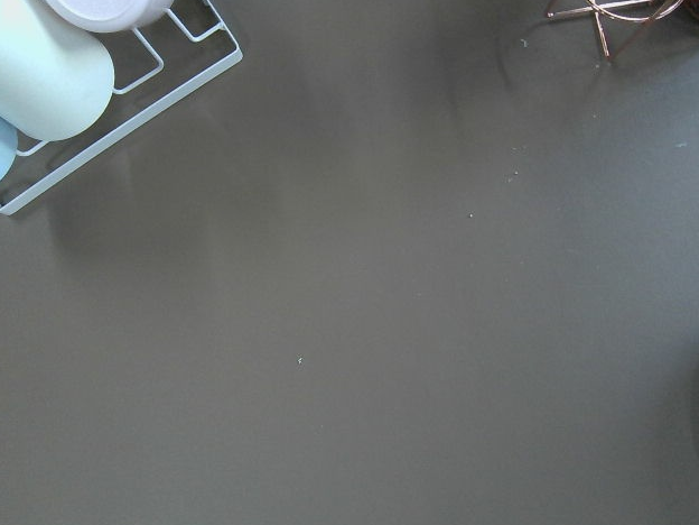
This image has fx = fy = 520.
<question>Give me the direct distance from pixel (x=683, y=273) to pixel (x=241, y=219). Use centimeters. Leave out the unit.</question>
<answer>33.4</answer>
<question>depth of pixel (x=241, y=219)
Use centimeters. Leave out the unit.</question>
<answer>39.7</answer>
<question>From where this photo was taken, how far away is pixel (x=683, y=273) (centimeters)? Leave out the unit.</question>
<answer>38.7</answer>
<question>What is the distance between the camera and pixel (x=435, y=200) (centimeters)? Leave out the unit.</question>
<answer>39.6</answer>
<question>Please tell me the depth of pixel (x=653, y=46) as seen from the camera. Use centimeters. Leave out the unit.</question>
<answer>40.4</answer>
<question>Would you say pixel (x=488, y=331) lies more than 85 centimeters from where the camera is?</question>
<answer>no</answer>
